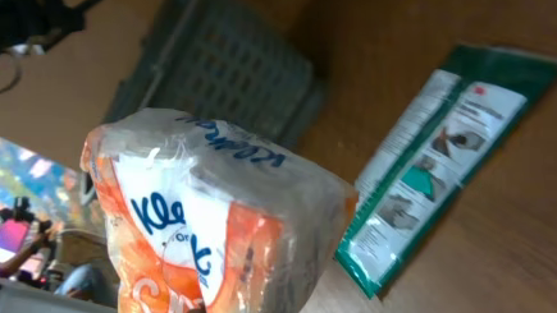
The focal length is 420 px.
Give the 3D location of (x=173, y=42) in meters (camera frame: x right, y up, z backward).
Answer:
(-0.149, 0.161, -0.584)

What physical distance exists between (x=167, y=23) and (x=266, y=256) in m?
0.83

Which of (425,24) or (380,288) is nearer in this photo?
(380,288)

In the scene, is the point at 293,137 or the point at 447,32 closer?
the point at 447,32

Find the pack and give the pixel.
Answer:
(209, 259)

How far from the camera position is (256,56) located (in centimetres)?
66.2

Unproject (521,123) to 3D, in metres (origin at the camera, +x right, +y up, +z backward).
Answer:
(0.242, 0.032, -0.446)

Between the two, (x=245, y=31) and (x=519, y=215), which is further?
(x=245, y=31)

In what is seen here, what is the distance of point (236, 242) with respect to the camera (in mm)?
76

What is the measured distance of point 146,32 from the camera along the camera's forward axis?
883 mm

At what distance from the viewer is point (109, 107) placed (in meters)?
0.85

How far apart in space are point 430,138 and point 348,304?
0.22 metres

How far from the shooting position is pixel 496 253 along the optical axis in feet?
1.32

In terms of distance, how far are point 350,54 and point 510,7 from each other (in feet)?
0.89

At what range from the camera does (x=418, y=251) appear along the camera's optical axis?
1.530 ft

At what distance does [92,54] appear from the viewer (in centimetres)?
86.6

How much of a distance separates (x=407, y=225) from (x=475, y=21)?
0.28 m

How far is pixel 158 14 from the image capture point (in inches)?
32.00
